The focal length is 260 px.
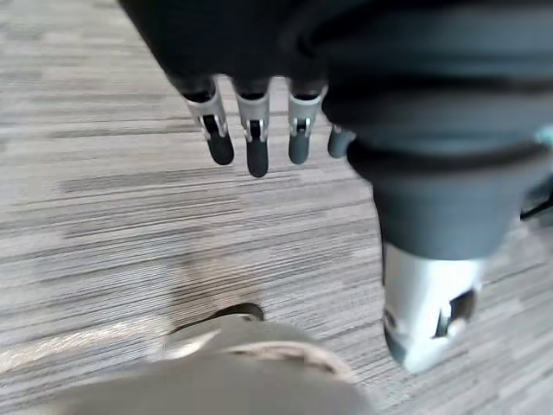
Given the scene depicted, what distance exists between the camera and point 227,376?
14.7cm

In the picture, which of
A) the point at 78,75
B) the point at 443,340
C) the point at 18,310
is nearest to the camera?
the point at 443,340

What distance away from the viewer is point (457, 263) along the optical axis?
8.5cm

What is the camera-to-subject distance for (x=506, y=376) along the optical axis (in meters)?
0.709

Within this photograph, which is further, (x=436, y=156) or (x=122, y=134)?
(x=122, y=134)

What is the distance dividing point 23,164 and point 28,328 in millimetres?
317

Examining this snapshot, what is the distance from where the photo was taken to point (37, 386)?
1.390 feet

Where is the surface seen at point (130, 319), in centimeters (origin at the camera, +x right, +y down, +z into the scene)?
(-28.9, 19.6, 49.1)

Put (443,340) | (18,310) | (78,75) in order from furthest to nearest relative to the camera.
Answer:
(78,75) → (18,310) → (443,340)

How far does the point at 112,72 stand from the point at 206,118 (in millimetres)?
717

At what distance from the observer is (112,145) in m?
0.589

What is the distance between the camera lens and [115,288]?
50.1 cm

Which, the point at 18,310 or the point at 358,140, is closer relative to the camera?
the point at 358,140

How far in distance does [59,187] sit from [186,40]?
2.086 ft

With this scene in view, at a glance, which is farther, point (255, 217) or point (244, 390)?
point (255, 217)

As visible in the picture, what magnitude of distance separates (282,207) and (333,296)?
0.248 m

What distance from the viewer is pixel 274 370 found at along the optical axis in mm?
157

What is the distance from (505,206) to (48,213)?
0.678 m

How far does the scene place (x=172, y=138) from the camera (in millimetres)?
636

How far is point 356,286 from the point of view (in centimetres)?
64.5

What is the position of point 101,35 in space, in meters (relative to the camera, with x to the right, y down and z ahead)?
(-0.471, -0.464, 0.673)

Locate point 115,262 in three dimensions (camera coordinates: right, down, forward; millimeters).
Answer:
(-331, 93, 514)

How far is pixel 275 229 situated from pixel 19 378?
1.706 feet
